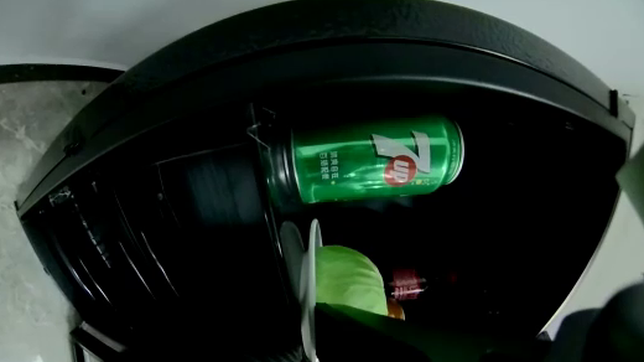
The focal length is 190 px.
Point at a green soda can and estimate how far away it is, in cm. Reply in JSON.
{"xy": [372, 161], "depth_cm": 9.9}
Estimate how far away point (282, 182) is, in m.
0.109
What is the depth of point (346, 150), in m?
0.099
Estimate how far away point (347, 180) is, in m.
0.106
